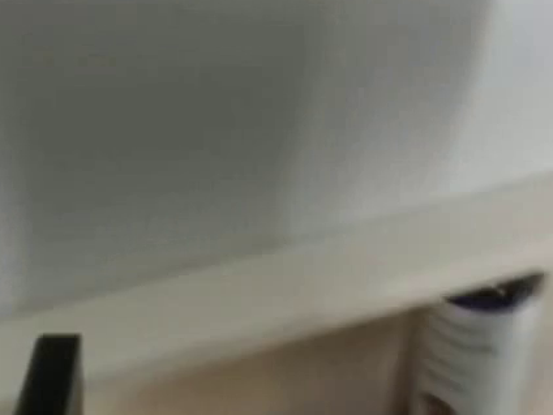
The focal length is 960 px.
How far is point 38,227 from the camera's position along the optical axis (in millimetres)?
178

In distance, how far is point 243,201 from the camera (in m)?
0.19

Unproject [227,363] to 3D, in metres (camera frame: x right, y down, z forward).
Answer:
(-0.011, 0.035, 0.214)

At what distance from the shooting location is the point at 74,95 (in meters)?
0.17

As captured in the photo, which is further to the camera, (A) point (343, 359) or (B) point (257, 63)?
(A) point (343, 359)

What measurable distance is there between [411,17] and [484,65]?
0.02m

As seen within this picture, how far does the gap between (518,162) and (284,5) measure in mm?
70

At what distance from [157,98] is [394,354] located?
9.5 centimetres

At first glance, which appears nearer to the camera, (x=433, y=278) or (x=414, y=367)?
(x=433, y=278)

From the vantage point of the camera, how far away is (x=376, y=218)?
0.21m

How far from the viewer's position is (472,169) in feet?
0.70

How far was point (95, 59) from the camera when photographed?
0.544 ft

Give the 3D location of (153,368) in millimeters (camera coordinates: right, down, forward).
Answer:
(-23, 30, 173)

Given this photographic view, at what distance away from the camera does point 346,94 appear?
0.19 m

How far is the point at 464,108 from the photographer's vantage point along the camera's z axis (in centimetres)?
20.3

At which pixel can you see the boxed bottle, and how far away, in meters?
[470,384], 0.216 meters

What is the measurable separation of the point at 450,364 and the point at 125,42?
102 millimetres

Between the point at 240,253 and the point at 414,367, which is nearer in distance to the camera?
the point at 240,253
